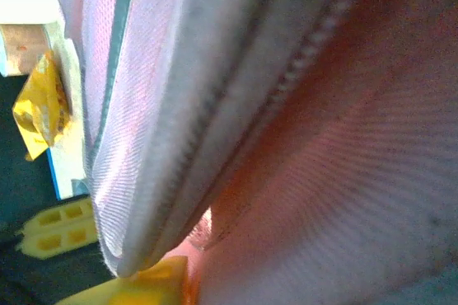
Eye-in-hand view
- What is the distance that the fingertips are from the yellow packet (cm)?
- 43.2 cm.
